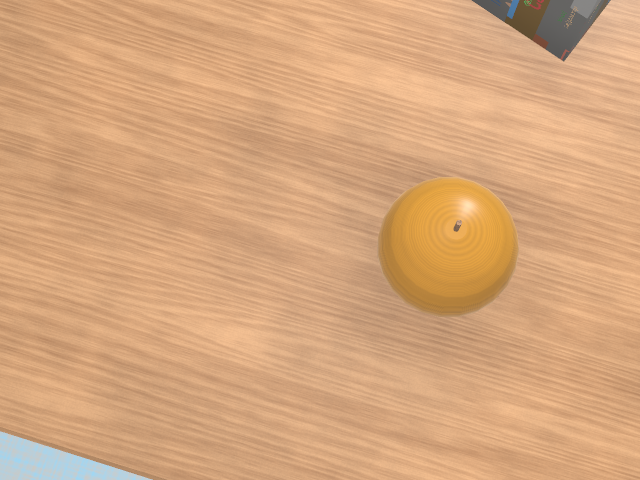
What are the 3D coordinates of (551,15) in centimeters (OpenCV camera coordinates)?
(11.7, -11.4, 49.4)

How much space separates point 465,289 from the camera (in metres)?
0.44

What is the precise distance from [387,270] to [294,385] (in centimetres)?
7.6

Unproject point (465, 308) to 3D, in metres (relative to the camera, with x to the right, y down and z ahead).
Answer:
(0.067, 0.031, 0.447)

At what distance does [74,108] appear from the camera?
515 millimetres

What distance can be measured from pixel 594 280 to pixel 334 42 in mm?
185

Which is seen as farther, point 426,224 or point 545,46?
point 545,46

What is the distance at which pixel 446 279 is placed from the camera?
434mm

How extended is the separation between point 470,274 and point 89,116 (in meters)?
0.22

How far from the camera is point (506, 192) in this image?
0.50m

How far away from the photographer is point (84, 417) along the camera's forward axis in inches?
18.58

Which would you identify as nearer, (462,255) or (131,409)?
(462,255)

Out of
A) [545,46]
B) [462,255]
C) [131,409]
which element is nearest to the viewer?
[462,255]

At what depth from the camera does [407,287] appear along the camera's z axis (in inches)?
17.51

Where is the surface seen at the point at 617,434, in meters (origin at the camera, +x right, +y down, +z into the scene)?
(0.143, 0.094, 0.470)

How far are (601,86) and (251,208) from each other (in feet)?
0.65

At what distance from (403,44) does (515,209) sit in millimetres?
108

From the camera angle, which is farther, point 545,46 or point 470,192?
point 545,46

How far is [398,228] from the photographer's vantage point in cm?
44.3

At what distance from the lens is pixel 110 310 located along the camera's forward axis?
1.595 feet

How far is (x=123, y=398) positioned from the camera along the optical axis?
18.68 inches

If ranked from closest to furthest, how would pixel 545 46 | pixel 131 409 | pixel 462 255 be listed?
pixel 462 255
pixel 131 409
pixel 545 46

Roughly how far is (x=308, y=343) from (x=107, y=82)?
0.580ft
